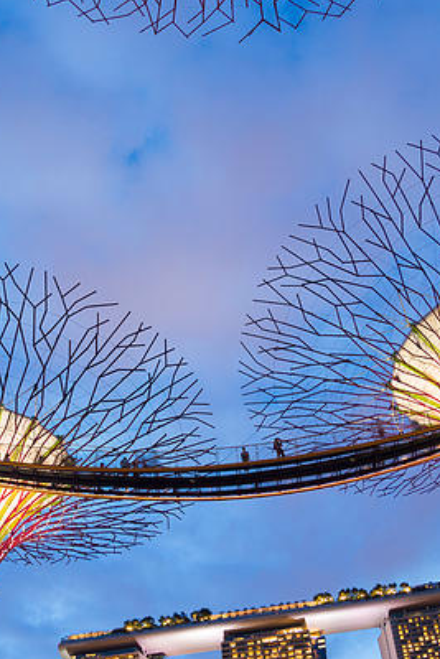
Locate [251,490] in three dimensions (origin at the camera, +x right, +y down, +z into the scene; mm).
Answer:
(773, 4242, 20483)

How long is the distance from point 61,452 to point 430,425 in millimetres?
10060

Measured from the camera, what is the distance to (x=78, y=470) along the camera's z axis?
789 inches

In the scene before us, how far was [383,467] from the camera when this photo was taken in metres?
19.0

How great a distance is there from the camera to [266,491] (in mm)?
20439

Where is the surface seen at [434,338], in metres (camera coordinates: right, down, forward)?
(5.10, 0.22, 19.03)

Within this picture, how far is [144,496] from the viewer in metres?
20.5

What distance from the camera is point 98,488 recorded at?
20.1m

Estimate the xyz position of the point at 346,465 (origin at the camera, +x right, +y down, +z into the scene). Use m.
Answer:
(3.09, 3.37, 19.45)

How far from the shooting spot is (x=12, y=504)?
886 inches

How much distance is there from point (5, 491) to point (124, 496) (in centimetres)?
401

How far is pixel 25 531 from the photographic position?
73.8ft

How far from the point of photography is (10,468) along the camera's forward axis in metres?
19.9

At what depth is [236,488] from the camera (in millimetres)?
20558

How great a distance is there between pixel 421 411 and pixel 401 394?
2.15 ft
